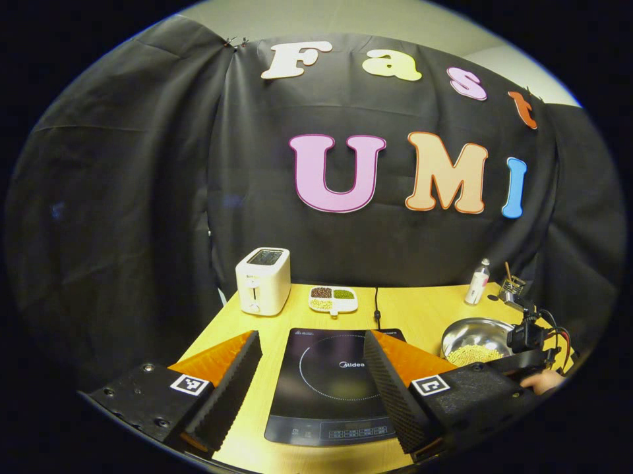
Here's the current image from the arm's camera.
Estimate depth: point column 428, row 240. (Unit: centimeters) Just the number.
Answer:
66.1
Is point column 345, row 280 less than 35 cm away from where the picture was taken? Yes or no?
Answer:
no
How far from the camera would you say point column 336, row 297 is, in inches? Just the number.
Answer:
25.0
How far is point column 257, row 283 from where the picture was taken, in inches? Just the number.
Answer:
19.1
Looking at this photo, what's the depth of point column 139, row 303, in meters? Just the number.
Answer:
0.460
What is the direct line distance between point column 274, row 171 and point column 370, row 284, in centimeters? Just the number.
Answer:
56.8
